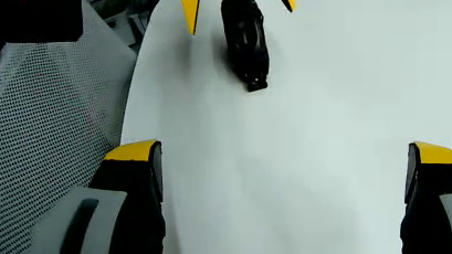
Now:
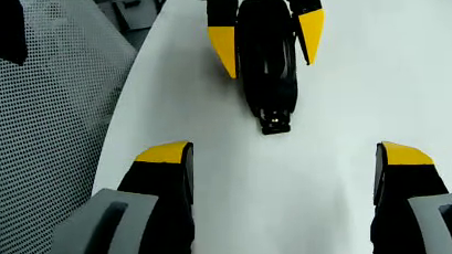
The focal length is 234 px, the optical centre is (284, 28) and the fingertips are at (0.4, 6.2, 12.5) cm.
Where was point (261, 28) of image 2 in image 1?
[238, 10]
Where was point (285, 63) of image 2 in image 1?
[258, 37]
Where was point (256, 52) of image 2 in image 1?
[237, 27]
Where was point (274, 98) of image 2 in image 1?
[253, 64]
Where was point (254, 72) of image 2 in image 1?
[236, 44]
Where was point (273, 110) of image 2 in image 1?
[253, 73]
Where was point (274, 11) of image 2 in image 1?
[249, 2]
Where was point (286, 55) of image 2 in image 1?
[258, 31]
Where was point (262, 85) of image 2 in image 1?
[243, 54]
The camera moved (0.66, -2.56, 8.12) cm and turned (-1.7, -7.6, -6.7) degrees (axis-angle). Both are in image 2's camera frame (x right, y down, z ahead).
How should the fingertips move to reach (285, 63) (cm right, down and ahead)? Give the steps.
Match in image 1: (258, 37)
Lens distortion: small
Corrected for the turn = (258, 37) rotated by (1.7, 7.6, 6.7) degrees = (289, 29)
Disparity in y = 29 - 63 = -34 px
Pixels from centre = 29 - 28 = 1 px
Depth = (focal length · move down - pixels from centre · move ahead) / disparity = (234 · (-2.56) - 1 · 8.12) / (-34) = (-599.04 - 8.12) / (-34) = -607.16 / (-34) = 17.9 cm
Right of the camera = (x - centre x) · depth / focal length = (285 - 284) · 17.9 / 234 = 0.1 cm
Down from the camera = (y - centre y) · depth / focal length = (63 - 28) · 17.9 / 234 = 2.7 cm
Offset = (right, down, depth) - fingertips = (0.1, 2.7, 17.9) - (0.4, 6.2, 12.5) = (-0.3, -3.5, 5.4) cm
Between the fingers? no
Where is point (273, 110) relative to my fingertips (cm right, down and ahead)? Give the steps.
Match in image 1: (253, 73)
Lens distortion: small
Corrected for the turn = (253, 73) rotated by (1.7, 7.6, 6.7) degrees = (280, 63)
Disparity in y = 63 - 110 = -47 px
Pixels from centre = 63 - 28 = 35 px
Depth = (focal length · move down - pixels from centre · move ahead) / disparity = (234 · (-2.56) - 35 · 8.12) / (-47) = (-599.04 - 284.2) / (-47) = -883.24 / (-47) = 18.8 cm
Right of the camera ≈ -0.9 cm
Down from the camera ≈ 6.8 cm
Offset = (right, down, depth) - fingertips = (-0.9, 6.8, 18.8) - (0.4, 6.2, 12.5) = (-1.3, 0.6, 6.3) cm
Between the fingers? no
